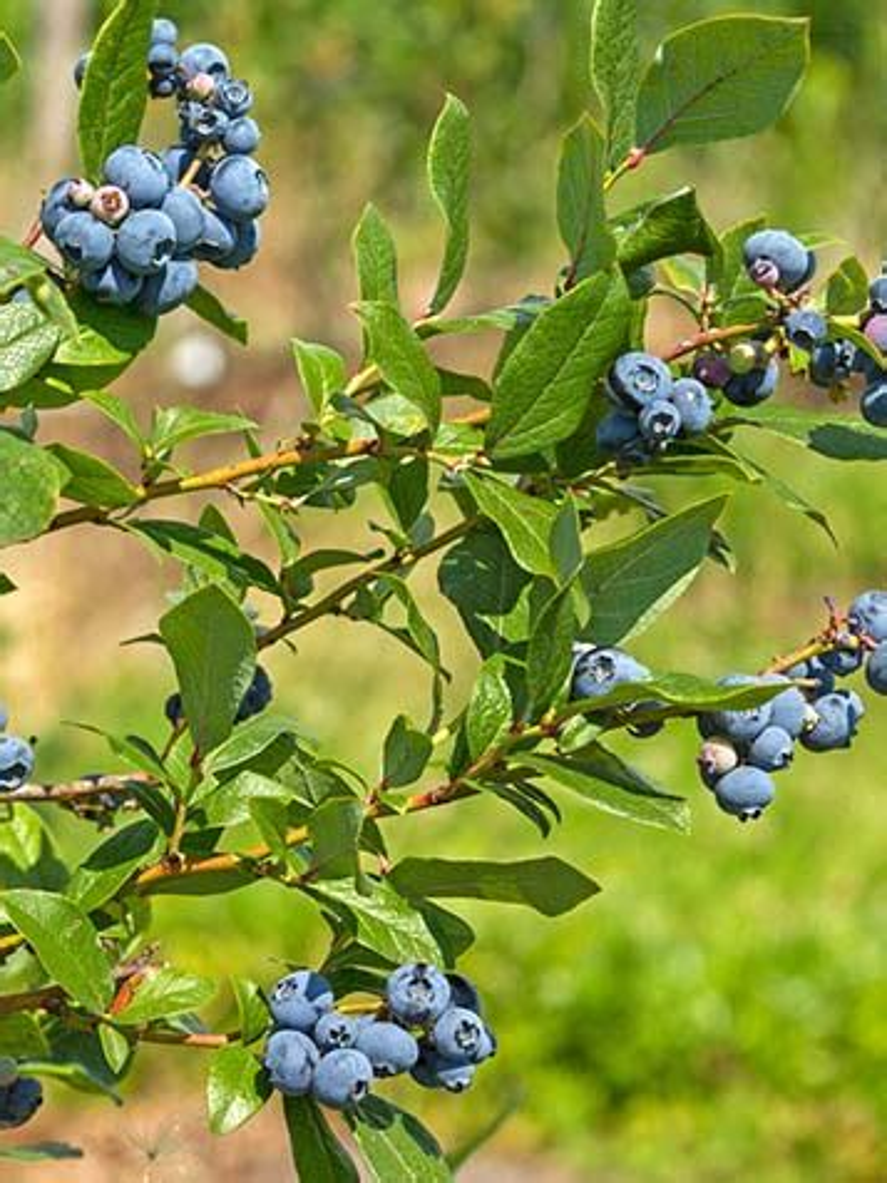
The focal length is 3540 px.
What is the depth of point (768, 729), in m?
0.839
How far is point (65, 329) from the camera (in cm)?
81.6
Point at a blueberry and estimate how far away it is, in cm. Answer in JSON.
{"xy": [604, 672], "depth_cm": 83.2}
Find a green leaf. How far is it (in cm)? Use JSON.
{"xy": [450, 192], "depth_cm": 87.5}
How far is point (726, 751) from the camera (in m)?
0.844
